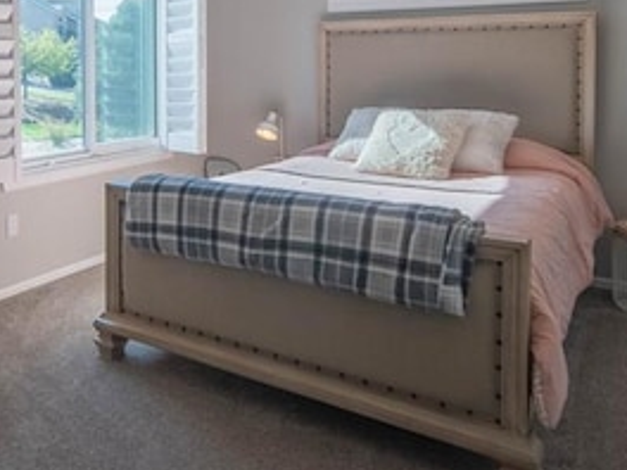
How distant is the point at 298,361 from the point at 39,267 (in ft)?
6.71

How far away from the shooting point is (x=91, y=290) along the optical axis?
396 centimetres

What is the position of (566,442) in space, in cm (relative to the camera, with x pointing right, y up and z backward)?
(81, -68, -266)

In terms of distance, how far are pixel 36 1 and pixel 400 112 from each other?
6.95 feet

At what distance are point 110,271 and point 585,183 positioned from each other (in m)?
2.44

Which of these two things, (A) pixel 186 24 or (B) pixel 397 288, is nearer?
(B) pixel 397 288

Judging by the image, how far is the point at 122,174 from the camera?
15.0 feet

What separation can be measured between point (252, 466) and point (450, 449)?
0.67m

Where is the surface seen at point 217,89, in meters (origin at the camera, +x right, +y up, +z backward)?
(-0.72, 1.06, -5.23)

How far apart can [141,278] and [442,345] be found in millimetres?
1241

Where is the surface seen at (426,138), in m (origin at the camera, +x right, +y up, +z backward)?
(0.55, 0.50, -3.86)

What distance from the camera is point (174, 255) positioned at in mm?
2778

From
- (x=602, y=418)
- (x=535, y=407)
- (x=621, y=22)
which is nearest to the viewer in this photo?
(x=535, y=407)

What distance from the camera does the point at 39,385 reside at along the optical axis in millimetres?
2783

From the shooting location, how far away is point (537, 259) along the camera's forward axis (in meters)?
2.56

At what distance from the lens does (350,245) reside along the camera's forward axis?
2376 mm

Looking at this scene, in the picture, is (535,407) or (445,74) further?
(445,74)

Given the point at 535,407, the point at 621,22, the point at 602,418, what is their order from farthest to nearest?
the point at 621,22, the point at 602,418, the point at 535,407

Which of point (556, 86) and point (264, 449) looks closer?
point (264, 449)

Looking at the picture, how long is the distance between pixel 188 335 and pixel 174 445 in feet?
1.73

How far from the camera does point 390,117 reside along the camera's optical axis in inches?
160

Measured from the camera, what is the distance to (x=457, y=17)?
4384 millimetres

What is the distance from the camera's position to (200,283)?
9.14ft
